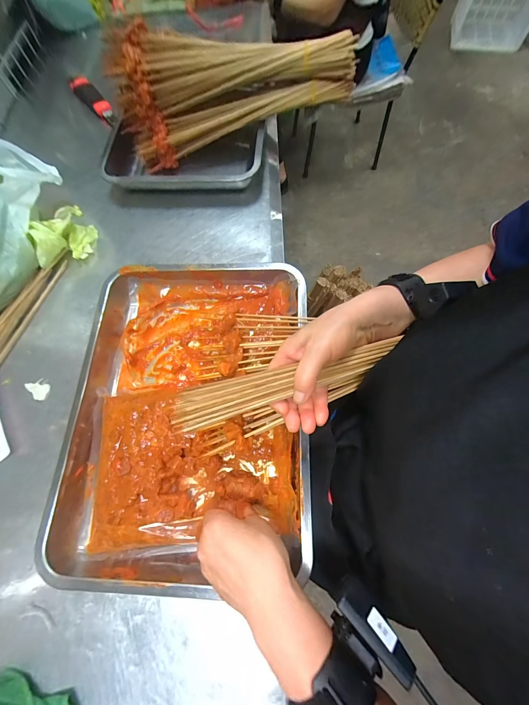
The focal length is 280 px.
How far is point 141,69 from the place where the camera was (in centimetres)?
46.0

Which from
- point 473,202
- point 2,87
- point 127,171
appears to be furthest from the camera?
point 473,202

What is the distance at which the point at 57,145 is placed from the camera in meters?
0.762

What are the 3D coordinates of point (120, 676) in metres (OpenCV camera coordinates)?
(-0.150, 0.336, 0.292)

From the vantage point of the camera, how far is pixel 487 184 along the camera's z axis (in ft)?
4.326

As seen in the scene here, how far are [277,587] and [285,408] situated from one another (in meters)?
0.145

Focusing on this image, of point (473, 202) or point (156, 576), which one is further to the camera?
point (473, 202)

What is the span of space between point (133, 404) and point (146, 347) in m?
0.091

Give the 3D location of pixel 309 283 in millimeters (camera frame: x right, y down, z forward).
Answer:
(192, -296, 1202)

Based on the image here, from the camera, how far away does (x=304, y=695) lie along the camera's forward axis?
0.189 meters

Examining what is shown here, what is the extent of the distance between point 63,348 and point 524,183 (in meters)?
1.901

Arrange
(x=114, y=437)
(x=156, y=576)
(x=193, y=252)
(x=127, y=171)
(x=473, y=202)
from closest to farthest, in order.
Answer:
(x=156, y=576), (x=114, y=437), (x=193, y=252), (x=127, y=171), (x=473, y=202)

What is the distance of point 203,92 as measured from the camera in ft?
1.570

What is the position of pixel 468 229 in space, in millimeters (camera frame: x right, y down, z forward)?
(910, -547, 1252)

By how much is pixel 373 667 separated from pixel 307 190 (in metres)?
1.516

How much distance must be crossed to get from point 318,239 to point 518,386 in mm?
1249

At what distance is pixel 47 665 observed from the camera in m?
0.296

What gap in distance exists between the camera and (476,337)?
0.621 feet

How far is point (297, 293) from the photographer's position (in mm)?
378

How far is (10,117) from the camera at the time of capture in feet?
2.162

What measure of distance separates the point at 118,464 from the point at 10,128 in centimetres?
84.7

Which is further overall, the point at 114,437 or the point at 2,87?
the point at 2,87

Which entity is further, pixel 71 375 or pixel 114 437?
pixel 71 375
